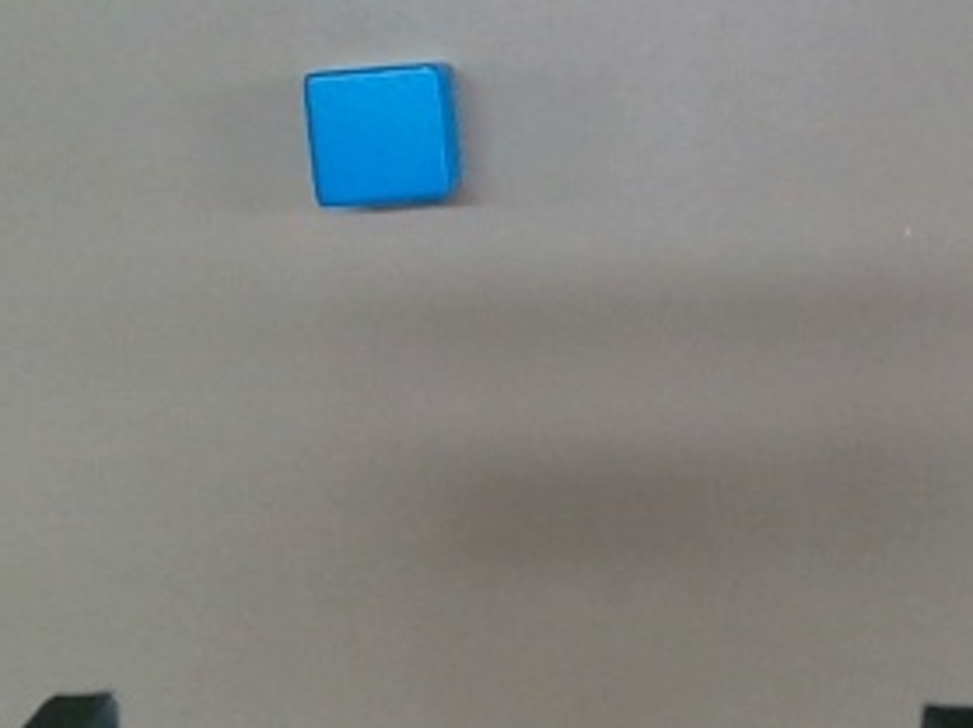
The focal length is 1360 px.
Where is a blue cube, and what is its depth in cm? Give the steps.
Position in the image: (383, 120)
Endpoints: (308, 141), (458, 131)
Size in pixels = sqrt((458 - 308)^2 + (141 - 131)^2) = 150 px
Physical size ≈ 5.6 cm
Distance from the camera = focal length * physical size / size in pixels = 1360 * 5.6 / 150 = 50.8 cm
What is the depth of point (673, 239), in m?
0.555
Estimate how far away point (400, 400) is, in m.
0.563
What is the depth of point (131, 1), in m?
0.537
